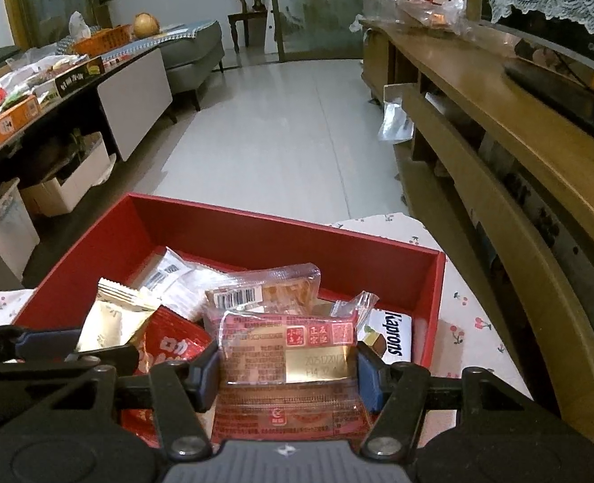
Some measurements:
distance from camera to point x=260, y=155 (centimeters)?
about 108.4 cm
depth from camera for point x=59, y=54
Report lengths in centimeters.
about 134.9 cm
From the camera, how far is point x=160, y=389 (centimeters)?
about 7.2 cm
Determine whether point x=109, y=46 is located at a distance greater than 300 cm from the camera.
no
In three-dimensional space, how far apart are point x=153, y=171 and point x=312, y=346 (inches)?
about 44.1 in
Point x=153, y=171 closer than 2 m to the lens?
yes
